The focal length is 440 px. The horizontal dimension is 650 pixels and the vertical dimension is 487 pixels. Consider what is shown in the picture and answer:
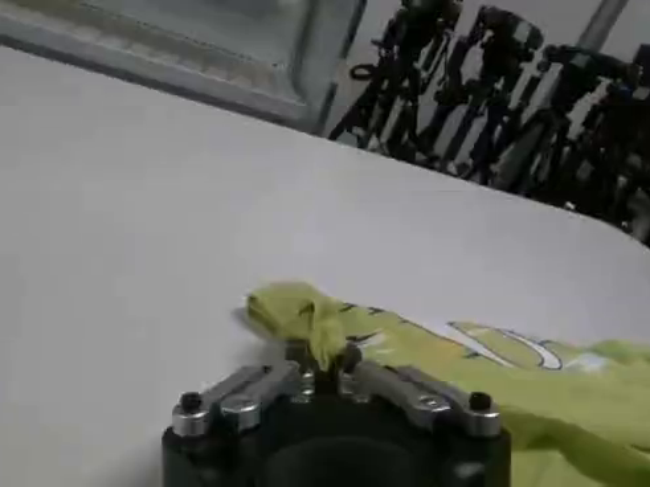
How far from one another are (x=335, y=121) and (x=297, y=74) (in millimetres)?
275

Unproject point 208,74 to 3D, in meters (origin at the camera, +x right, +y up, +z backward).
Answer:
(-0.262, 0.378, -0.967)

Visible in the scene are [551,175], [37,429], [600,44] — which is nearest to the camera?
[37,429]

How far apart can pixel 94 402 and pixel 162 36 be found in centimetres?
120.8

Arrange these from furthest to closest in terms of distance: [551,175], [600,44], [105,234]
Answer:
[600,44] → [551,175] → [105,234]

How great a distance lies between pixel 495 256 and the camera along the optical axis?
1.505ft

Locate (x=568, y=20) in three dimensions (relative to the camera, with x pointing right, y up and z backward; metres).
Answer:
(0.899, 0.826, -1.683)

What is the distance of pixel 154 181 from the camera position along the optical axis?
1.092 feet

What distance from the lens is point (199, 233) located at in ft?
0.963

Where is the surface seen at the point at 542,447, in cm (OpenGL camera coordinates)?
(10.3, -9.7, -21.3)

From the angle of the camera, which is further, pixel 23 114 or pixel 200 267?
pixel 23 114

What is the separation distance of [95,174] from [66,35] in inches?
29.45

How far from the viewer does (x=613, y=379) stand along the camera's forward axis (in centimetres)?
28.8

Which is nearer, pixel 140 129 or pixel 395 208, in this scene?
pixel 140 129

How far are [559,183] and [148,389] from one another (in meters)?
1.493

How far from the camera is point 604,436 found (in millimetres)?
244

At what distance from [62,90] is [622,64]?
1.353 meters

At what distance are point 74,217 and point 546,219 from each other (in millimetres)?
629

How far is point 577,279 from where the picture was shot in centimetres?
48.4

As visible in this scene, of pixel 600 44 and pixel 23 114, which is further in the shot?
pixel 600 44

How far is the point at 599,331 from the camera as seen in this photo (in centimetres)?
38.9

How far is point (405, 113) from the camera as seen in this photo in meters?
1.104

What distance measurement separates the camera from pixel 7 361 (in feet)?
0.532
